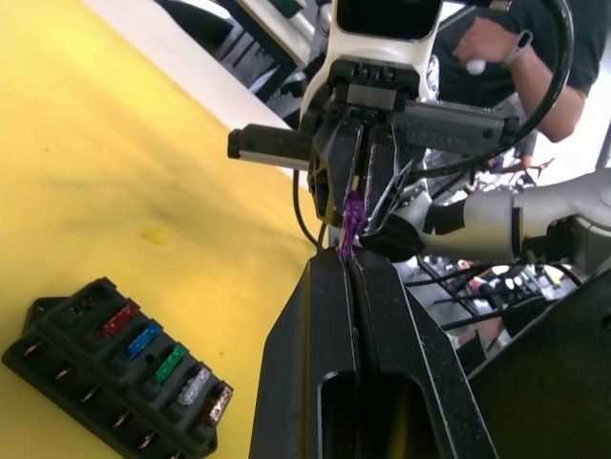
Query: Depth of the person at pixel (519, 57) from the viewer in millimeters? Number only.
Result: 854
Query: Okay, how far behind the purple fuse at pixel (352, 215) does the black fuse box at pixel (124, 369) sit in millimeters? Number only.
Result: 41
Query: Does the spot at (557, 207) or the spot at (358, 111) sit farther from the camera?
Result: spot at (557, 207)
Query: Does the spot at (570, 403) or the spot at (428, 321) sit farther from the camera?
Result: spot at (570, 403)
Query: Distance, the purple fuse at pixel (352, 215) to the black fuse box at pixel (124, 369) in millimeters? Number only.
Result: 112
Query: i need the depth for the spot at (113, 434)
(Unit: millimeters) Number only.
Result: 152
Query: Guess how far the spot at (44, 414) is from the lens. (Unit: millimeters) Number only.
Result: 149
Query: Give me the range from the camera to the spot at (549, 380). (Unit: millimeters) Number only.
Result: 228
